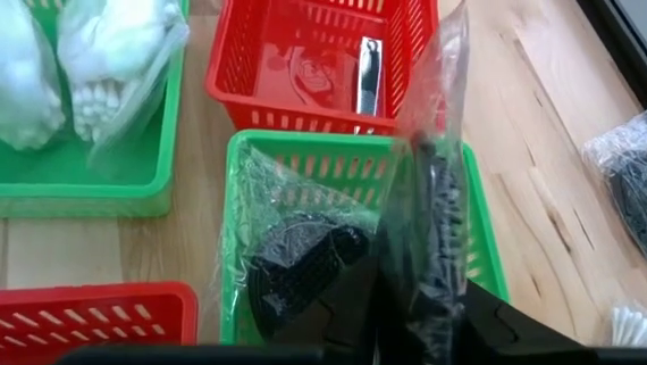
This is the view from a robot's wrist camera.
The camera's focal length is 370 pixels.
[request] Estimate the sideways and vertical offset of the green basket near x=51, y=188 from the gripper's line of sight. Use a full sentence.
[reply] To aim the arm at the green basket near x=51, y=188, jog it 120 mm to the left and 17 mm up.
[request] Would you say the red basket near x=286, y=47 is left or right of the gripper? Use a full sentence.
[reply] To line up with the red basket near x=286, y=47, the gripper must shift left.
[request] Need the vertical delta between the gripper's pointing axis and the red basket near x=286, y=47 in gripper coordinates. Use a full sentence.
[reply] The TCP, moving up or down in the tool frame to center on the red basket near x=286, y=47, needs to go 69 mm up.
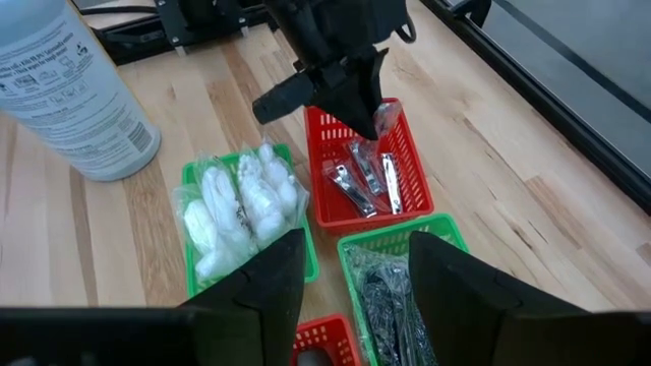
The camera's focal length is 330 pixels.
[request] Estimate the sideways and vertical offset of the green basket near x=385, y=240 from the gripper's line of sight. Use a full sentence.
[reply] To aim the arm at the green basket near x=385, y=240, jog it 45 mm to the right and 103 mm down.
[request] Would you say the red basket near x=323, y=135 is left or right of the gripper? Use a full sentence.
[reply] To line up with the red basket near x=323, y=135, the gripper must shift left.
